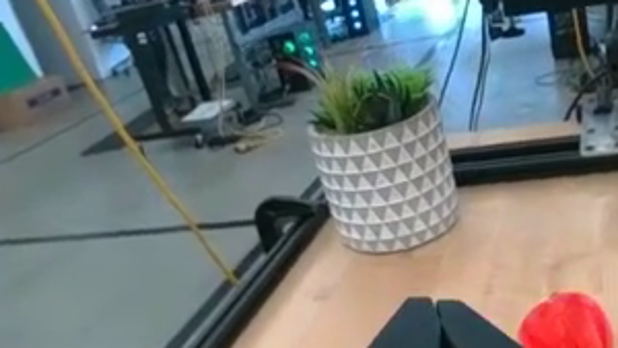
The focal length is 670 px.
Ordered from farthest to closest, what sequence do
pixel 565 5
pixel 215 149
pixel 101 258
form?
1. pixel 215 149
2. pixel 101 258
3. pixel 565 5

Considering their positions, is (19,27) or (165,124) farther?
(19,27)

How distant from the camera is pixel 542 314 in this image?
40.3 cm

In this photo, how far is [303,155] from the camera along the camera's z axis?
3.804m

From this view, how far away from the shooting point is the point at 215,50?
4.881 metres

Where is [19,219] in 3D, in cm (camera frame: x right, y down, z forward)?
(-167.9, 27.3, 408.5)

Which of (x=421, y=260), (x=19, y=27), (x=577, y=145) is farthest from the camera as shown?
(x=19, y=27)

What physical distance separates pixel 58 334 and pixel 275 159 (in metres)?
1.632

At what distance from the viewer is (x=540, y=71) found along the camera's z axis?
3.683 m

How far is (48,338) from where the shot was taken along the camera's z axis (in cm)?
257.8

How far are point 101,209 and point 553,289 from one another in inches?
141.52

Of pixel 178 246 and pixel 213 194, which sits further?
pixel 213 194

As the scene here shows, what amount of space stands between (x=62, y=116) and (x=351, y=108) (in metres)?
6.200

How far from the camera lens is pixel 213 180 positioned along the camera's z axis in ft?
12.478

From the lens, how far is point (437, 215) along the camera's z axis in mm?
636

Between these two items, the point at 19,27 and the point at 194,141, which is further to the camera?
the point at 19,27

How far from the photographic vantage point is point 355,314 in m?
0.557

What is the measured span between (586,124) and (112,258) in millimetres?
2748

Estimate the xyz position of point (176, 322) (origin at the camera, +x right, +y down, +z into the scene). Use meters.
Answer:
(-0.469, 0.534, 2.424)

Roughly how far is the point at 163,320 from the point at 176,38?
2.827 m

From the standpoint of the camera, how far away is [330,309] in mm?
572

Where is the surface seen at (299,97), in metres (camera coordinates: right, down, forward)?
(-0.052, -0.558, 5.027)

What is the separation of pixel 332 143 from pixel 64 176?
443.2 centimetres
